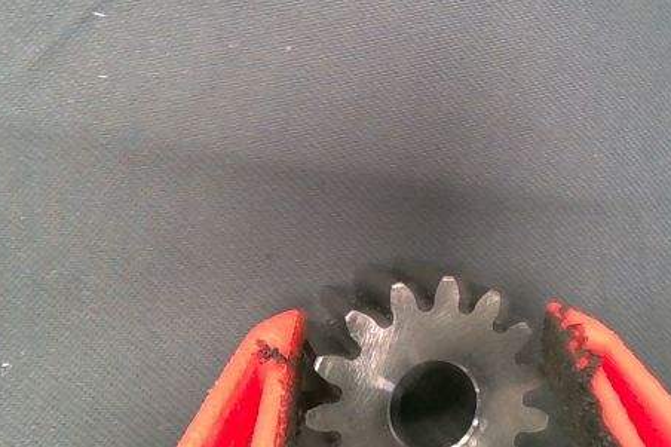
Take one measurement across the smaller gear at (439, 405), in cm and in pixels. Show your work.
Real span ≈ 3.5 cm
Edge pixels: (312, 428), (532, 389)
Span in the image = sqrt((532 - 312)^2 + (428 - 389)^2) = 223 px
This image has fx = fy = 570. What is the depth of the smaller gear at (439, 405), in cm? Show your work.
Depth = focal length * real span / span in the image = 570 * 3.5 / 223 = 8.9 cm
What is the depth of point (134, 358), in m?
0.112
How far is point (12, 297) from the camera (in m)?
0.106
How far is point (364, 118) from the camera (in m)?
0.124
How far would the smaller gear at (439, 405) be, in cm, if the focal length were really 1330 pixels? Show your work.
Depth = focal length * real span / span in the image = 1330 * 3.5 / 223 = 20.9 cm
